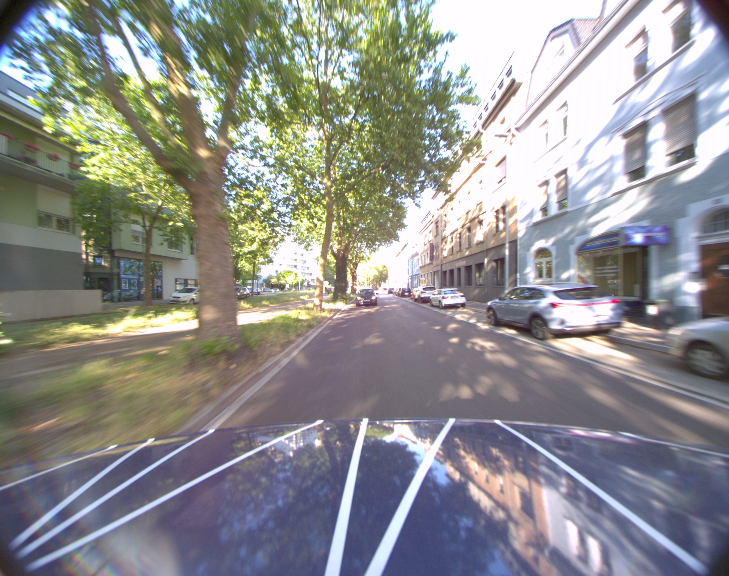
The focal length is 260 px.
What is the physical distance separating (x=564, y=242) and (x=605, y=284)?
2693mm

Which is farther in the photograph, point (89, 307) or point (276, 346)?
point (89, 307)

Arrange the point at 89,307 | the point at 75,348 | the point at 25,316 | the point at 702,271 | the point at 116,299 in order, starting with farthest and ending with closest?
the point at 116,299 → the point at 89,307 → the point at 25,316 → the point at 702,271 → the point at 75,348

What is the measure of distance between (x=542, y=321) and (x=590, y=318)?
1083 mm

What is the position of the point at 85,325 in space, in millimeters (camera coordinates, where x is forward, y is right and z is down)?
(8342, -9122, 1130)

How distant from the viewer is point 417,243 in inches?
2053

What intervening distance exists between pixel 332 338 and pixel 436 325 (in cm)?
479

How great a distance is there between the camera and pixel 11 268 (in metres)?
14.7

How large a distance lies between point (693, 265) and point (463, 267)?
58.6ft

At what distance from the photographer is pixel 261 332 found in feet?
26.4

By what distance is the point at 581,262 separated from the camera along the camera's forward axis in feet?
38.1

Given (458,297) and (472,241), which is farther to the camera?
(472,241)

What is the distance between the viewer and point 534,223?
14.4 m

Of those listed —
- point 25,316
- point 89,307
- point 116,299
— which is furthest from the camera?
point 116,299

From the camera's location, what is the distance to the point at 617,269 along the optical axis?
12.1 meters

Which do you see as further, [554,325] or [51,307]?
[51,307]

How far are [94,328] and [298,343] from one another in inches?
255

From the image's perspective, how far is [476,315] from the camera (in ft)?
46.7

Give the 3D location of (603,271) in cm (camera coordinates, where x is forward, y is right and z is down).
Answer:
(1117, 1035, -84)

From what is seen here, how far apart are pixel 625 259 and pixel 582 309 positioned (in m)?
6.22

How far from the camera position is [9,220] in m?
14.6

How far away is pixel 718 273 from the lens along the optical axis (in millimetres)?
7442

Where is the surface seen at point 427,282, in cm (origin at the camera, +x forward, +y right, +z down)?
(4214, 1007, -142)
